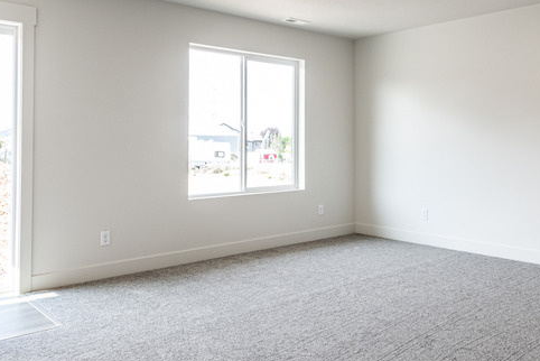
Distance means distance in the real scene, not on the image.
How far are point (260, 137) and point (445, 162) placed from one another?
82.3 inches

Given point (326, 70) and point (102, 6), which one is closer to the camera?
point (102, 6)

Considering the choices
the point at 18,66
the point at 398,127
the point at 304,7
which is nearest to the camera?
the point at 18,66

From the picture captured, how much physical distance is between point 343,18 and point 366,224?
260cm

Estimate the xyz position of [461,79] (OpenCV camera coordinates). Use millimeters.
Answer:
(2063, -1094, 5132)

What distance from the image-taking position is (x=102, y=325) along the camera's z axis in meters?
3.30

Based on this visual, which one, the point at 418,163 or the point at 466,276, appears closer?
the point at 466,276

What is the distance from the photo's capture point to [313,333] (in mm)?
3046

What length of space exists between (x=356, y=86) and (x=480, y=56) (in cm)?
173

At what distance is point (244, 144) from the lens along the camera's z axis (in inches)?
217

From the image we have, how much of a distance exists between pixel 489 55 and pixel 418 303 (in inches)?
111

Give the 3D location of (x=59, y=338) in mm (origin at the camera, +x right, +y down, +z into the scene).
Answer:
(-1242, 938, 3111)

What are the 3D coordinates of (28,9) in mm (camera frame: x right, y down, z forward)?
(-1851, -1330, 3984)

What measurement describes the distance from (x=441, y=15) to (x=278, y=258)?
3014 mm

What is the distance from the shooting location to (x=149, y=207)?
473cm

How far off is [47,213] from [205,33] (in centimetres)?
225

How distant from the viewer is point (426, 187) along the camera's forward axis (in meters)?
5.53

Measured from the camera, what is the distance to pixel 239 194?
541cm

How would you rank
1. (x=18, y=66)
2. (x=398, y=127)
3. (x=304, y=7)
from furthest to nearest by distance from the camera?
(x=398, y=127), (x=304, y=7), (x=18, y=66)

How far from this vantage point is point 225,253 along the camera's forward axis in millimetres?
5260

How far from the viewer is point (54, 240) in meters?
4.20

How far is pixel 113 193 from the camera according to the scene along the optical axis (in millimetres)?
4490

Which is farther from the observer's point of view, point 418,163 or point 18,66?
point 418,163
